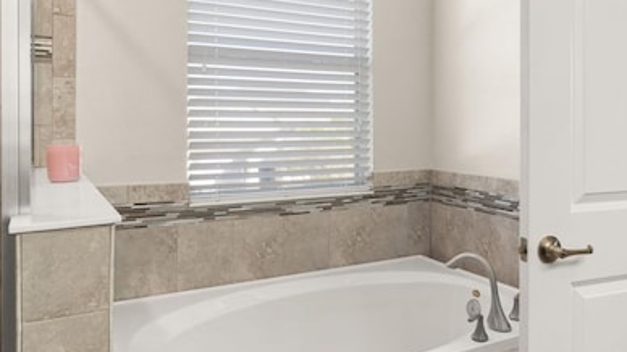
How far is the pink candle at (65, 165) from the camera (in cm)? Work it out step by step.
Edges: (63, 142), (63, 182)
Actual span: about 12.5 cm
Span in the image = 182 - 142 = 40 px
Focal length: about 580 px
Depth = focal length * actual span / span in the image = 580 * 12.5 / 40 = 181.2 cm
